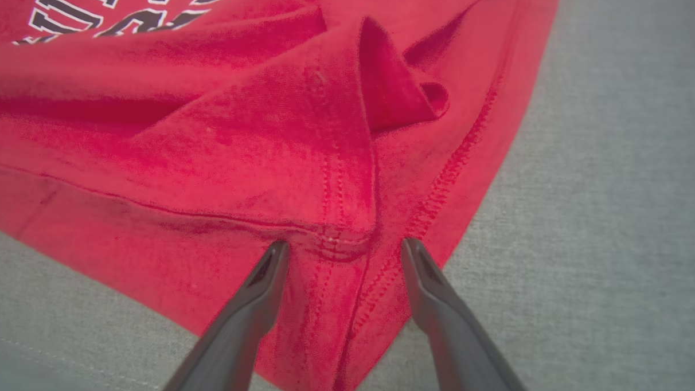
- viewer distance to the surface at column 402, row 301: 99 millimeters
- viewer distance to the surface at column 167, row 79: 124 millimeters
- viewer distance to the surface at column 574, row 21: 123 millimeters
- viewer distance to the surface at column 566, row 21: 124 millimeters
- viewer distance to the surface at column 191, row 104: 118 millimeters
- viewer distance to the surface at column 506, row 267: 88 millimeters
